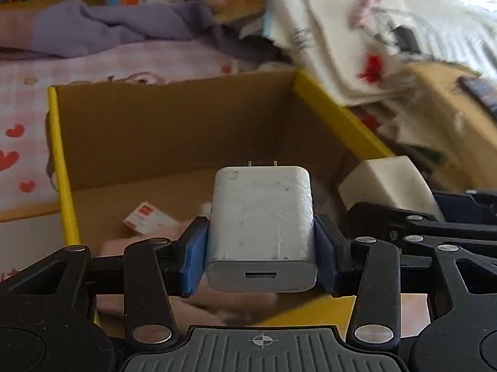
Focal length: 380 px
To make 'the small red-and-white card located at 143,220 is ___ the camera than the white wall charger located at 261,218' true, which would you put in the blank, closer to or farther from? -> farther from
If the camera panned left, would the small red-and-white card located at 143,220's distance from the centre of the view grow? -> no
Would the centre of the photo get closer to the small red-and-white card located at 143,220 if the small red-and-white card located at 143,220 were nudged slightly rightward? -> yes
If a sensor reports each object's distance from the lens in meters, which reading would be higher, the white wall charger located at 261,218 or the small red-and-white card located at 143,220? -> the small red-and-white card
